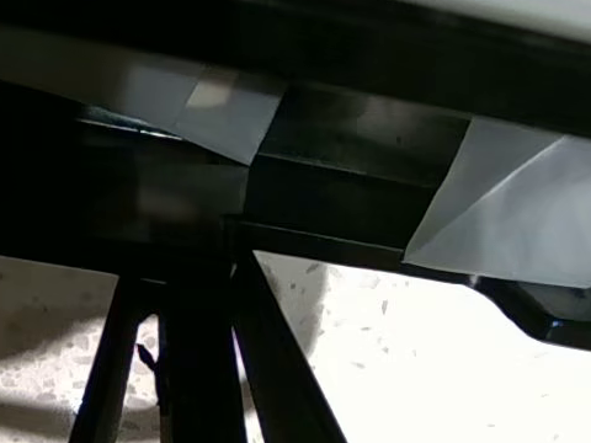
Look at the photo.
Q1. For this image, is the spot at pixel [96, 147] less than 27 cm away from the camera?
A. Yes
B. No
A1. A. Yes

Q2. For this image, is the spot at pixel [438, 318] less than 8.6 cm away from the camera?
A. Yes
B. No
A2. B. No

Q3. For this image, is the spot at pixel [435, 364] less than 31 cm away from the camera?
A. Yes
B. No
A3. A. Yes

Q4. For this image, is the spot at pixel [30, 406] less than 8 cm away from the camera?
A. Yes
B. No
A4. B. No

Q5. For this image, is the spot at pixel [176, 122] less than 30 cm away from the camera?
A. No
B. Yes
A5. B. Yes

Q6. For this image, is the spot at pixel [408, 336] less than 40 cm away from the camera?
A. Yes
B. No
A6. A. Yes

